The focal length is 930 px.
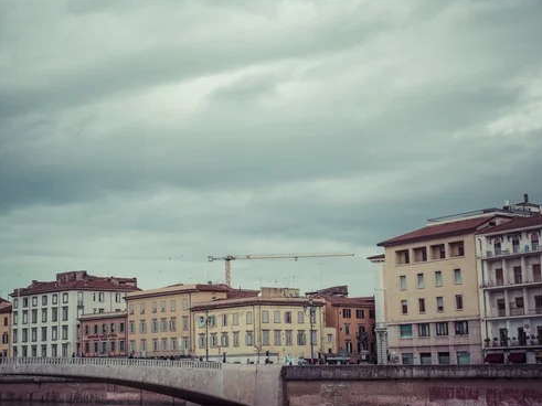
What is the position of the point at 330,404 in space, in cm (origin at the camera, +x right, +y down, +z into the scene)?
(426, 1441, 6654)

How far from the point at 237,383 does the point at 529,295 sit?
2423cm

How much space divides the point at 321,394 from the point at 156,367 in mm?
12170

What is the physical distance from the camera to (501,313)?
75.8 m

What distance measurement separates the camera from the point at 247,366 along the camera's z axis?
70.3 metres

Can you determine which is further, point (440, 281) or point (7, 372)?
point (440, 281)

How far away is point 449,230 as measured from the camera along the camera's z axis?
79.8m

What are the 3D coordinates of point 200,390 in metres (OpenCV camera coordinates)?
(-5.19, 13.76, 68.29)

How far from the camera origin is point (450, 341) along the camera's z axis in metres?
77.9

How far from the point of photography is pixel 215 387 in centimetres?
6881

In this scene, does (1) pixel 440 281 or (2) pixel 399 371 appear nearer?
(2) pixel 399 371

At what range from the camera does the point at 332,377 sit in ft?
219

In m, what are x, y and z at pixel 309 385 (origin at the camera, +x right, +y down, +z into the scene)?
(2.83, 13.41, 68.28)

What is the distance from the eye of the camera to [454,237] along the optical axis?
79.2 m

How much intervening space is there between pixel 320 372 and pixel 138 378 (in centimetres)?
1323

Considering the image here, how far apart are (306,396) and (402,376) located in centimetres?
883

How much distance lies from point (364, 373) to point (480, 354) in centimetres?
1536

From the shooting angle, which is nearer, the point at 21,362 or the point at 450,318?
the point at 21,362

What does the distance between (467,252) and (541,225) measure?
7.38m

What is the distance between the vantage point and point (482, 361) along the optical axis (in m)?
75.6

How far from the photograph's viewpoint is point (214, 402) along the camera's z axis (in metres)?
71.2
